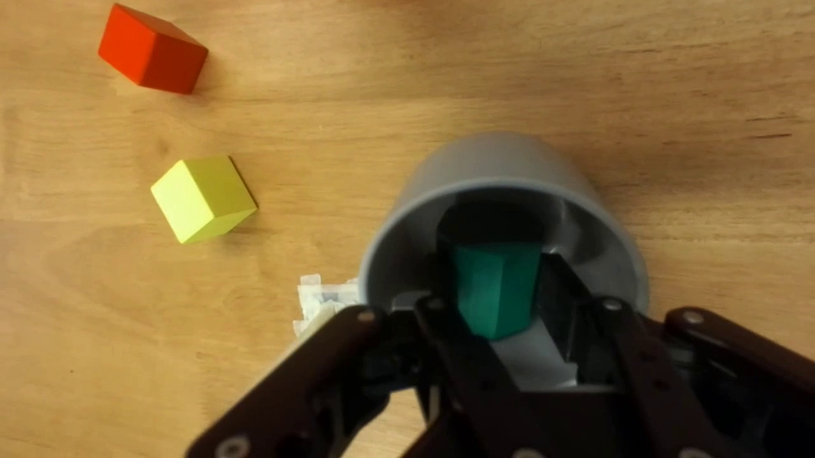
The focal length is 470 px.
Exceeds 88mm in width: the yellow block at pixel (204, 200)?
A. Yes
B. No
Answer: B. No
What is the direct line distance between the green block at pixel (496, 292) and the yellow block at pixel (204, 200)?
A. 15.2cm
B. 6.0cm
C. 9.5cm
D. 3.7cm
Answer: A. 15.2cm
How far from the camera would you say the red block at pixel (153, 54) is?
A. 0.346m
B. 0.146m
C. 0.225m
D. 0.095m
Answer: C. 0.225m
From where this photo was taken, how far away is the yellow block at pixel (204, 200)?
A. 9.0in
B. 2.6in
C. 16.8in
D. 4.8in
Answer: A. 9.0in
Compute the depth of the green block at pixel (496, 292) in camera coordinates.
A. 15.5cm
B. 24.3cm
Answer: A. 15.5cm
